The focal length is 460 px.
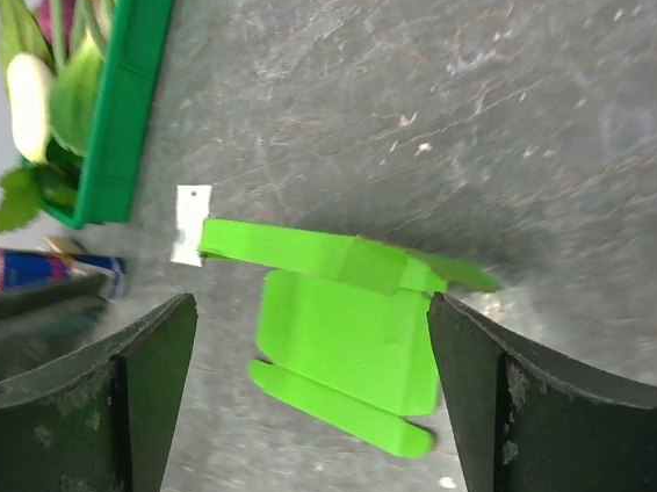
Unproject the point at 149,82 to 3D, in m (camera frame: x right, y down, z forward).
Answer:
(-0.203, -0.185, 0.508)

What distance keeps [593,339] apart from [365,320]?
0.135 meters

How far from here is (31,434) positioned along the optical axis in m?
0.062

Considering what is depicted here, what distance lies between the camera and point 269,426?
0.356m

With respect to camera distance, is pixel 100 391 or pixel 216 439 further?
pixel 216 439

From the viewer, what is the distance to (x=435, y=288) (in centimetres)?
25.1

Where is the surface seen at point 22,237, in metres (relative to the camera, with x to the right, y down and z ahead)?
(-0.473, -0.014, 0.684)

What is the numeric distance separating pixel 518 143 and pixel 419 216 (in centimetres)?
7.1

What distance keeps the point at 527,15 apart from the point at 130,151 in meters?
0.424

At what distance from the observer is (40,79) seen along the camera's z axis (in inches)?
20.56

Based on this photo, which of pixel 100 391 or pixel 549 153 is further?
pixel 549 153

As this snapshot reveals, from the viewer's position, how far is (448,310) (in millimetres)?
130

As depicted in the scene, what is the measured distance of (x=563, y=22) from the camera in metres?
0.245

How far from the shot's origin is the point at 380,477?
11.45 inches

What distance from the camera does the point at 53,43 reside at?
0.521m

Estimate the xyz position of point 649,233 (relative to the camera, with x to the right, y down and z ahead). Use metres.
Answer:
(0.149, -0.006, 0.213)

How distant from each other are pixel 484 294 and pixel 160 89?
428 mm

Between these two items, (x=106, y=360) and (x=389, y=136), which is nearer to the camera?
(x=106, y=360)

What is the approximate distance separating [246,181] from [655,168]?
0.293m

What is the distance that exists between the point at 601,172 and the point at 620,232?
3.1 cm

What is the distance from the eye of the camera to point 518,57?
0.258 meters

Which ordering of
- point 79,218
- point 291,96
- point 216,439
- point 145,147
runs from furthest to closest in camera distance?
point 145,147
point 79,218
point 216,439
point 291,96

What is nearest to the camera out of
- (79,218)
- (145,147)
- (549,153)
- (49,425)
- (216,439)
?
(49,425)
